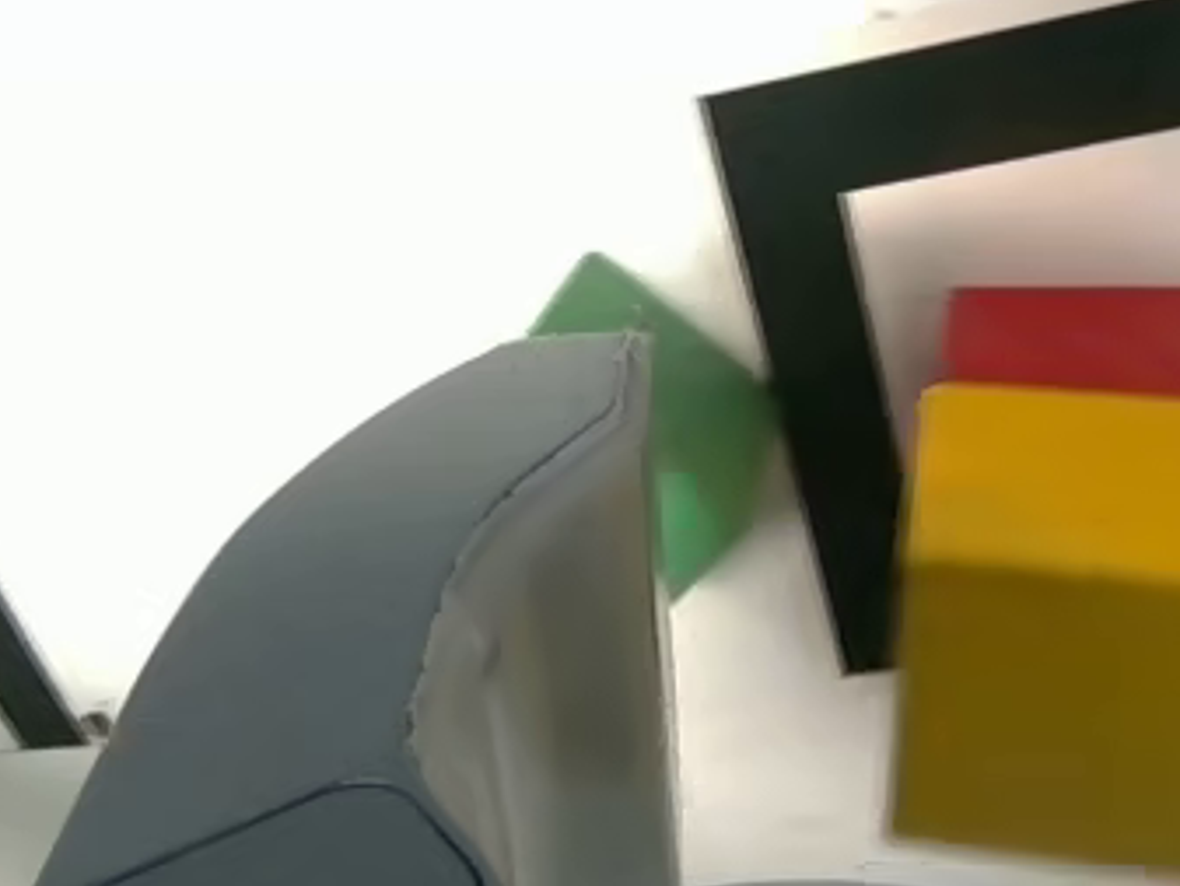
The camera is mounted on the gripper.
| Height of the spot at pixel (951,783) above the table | 7.7 centimetres |
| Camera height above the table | 19.7 centimetres |
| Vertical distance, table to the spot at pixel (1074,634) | 7.7 centimetres |
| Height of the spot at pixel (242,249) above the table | 0.0 centimetres |
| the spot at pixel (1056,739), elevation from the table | 7.7 centimetres |
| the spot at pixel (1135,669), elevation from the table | 7.7 centimetres |
